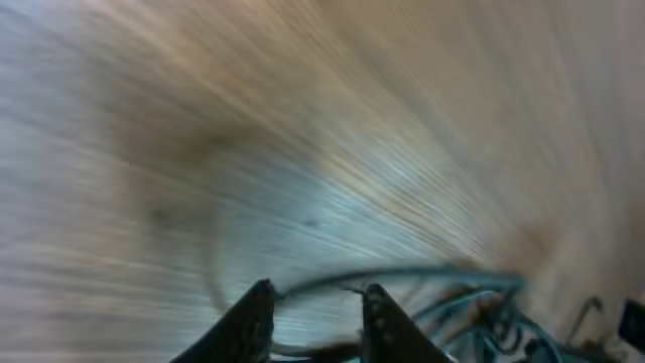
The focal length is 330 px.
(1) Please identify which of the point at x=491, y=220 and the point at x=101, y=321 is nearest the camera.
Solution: the point at x=101, y=321
